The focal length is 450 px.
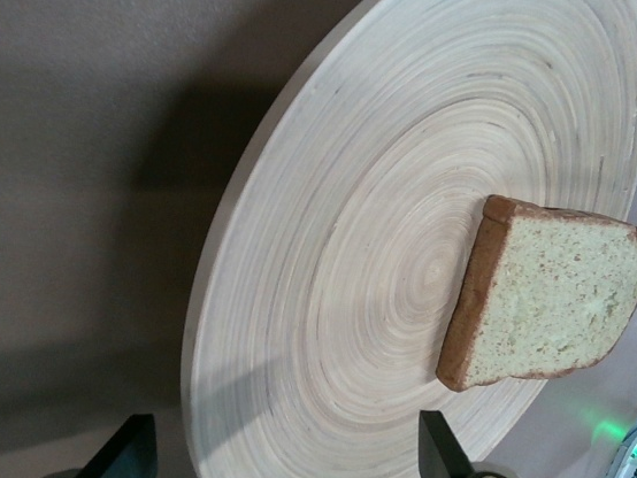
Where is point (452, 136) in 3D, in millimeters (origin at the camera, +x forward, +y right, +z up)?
(204, 61, 47)

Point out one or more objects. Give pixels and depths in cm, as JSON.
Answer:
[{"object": "bread", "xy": [555, 307], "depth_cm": 27.0}, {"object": "plate", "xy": [384, 203], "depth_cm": 19.4}]

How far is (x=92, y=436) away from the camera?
15.9cm

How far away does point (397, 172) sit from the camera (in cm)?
19.0

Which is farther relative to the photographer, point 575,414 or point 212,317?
point 575,414

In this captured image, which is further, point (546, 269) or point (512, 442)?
point (512, 442)

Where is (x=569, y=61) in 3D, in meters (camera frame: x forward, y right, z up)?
(0.217, 0.122, 0.086)

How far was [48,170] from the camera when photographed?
4.80 inches

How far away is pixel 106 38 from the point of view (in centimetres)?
12.0

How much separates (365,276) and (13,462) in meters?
0.148

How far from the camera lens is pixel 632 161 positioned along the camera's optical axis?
28.3 cm

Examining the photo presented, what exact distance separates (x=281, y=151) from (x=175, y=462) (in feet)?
0.486

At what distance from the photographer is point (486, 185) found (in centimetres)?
23.9

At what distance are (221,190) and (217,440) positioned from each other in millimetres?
86

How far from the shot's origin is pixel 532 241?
9.61 inches

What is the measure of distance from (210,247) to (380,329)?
0.129 m

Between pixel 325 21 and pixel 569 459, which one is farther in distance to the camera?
pixel 569 459

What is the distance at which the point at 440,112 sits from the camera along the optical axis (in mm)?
189
